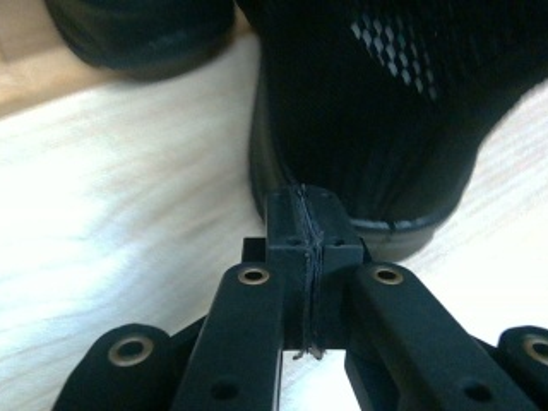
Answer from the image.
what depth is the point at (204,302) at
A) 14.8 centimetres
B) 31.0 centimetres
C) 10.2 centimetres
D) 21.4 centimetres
A) 14.8 centimetres
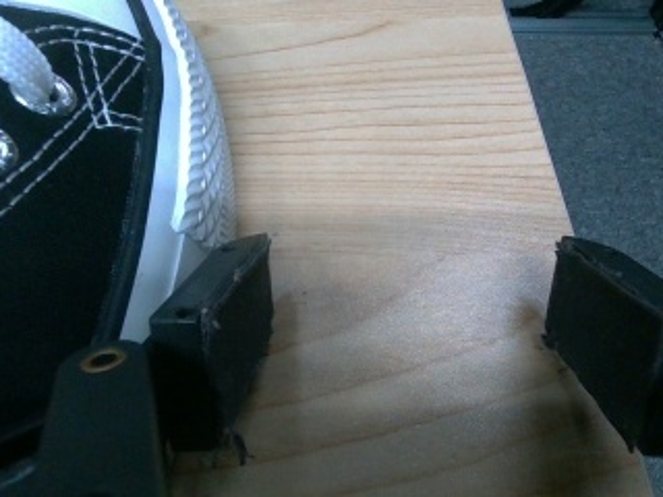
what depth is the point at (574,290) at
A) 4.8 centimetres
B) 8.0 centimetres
B) 8.0 centimetres
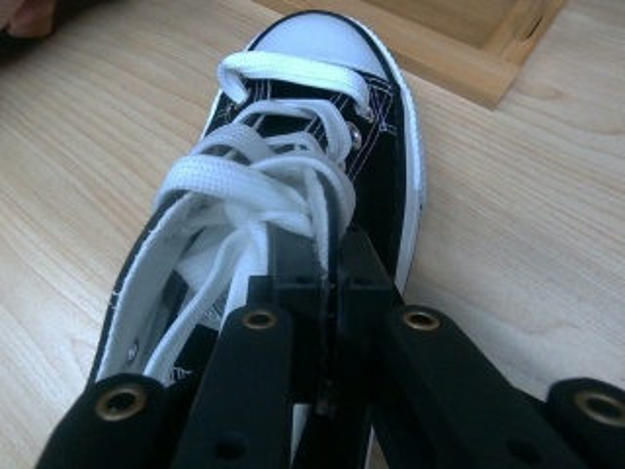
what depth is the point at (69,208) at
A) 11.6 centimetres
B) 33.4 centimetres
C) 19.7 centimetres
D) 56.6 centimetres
C) 19.7 centimetres
